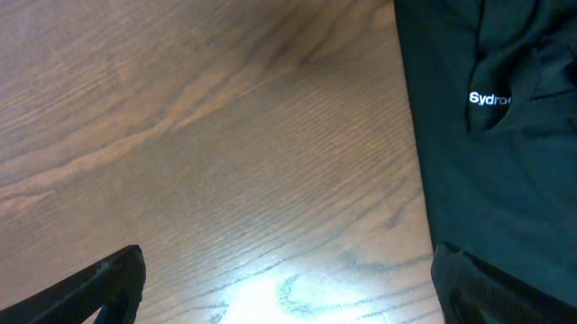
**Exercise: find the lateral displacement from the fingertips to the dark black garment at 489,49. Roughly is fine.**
From here, 18cm to the right.

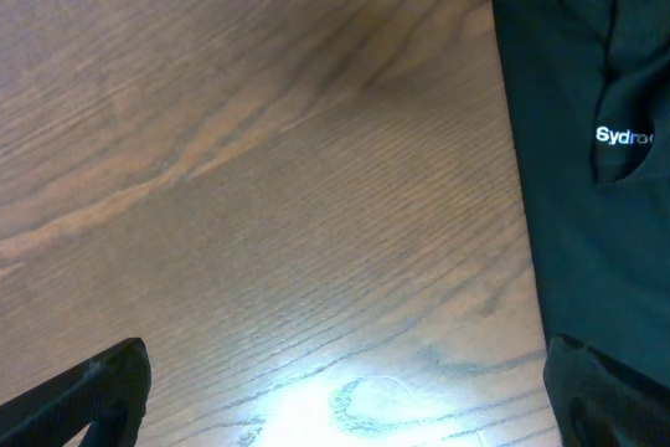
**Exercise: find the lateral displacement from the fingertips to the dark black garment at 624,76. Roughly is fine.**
From here, 18cm to the right.

